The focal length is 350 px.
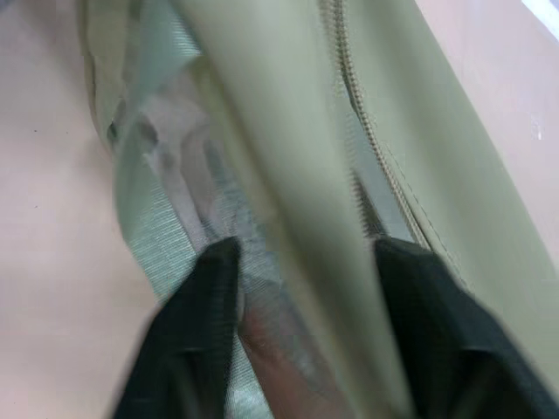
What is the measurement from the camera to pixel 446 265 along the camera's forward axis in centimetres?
7.3

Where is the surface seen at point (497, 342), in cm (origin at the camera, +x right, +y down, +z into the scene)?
(3.9, 2.3, 6.0)

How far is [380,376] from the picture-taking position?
68 millimetres

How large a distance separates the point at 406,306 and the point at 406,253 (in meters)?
0.011

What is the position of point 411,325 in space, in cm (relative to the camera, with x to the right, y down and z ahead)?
(2.7, 2.2, 6.7)

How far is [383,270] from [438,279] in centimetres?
1.1

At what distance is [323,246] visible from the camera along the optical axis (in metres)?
0.072

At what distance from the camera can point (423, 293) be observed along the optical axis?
6.5 cm

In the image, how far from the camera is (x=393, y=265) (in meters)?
0.073

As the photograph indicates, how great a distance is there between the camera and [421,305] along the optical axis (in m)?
0.065

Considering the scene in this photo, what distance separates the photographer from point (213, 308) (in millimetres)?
68

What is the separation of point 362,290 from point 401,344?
0.013 metres

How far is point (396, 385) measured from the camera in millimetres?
67

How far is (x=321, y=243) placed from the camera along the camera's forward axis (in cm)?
7.2

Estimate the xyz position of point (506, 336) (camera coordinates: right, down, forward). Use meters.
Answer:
(0.042, 0.023, 0.062)
